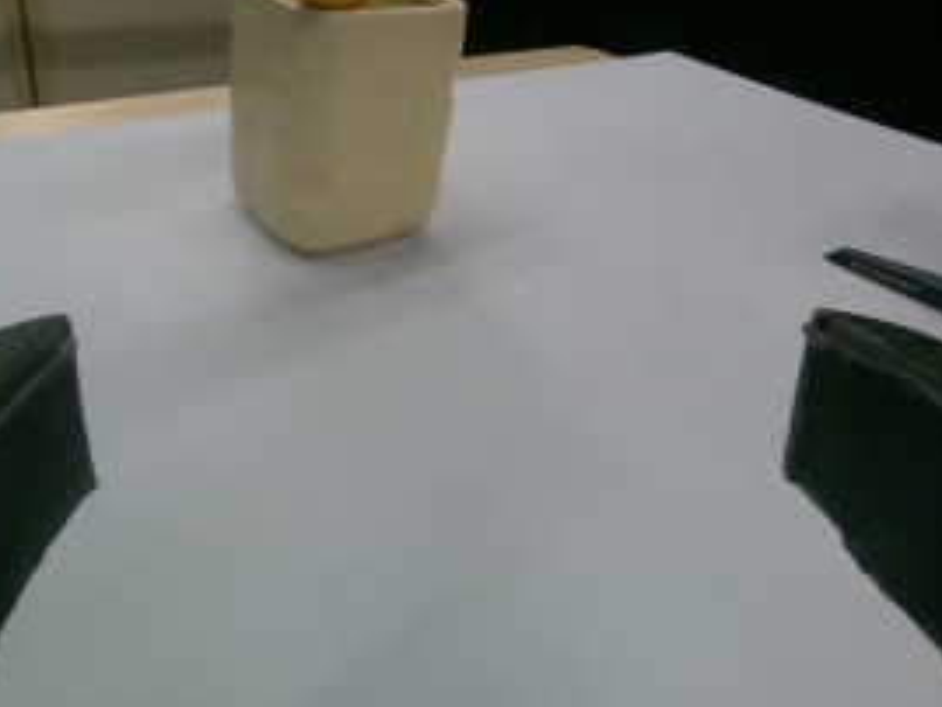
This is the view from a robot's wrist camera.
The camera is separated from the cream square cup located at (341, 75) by 29 centimeters.
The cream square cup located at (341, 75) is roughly 10 centimeters across.
